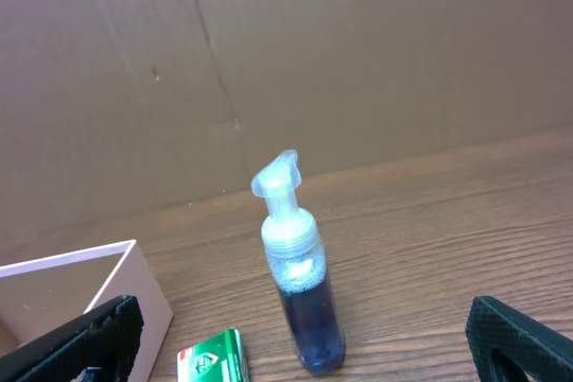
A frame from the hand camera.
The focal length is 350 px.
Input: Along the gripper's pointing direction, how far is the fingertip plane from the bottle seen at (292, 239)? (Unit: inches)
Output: I'd say 5.1 inches.
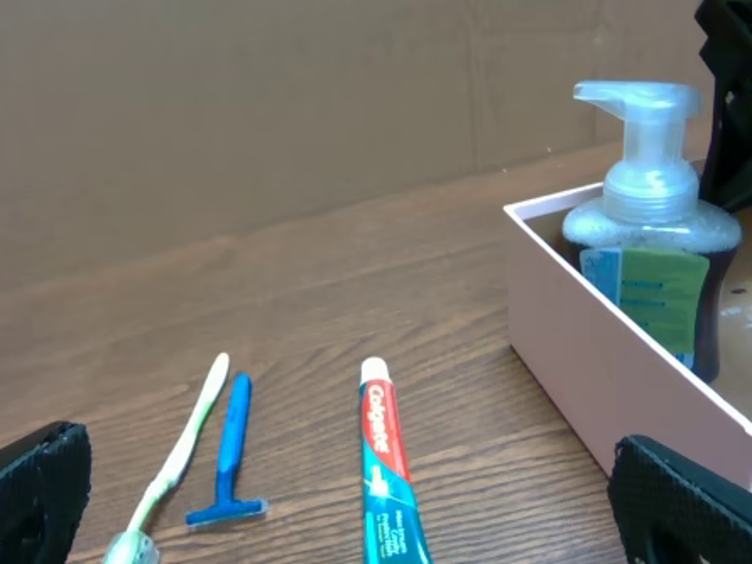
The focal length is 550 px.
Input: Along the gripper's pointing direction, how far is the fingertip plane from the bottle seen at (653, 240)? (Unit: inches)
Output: I'd say 6.5 inches.
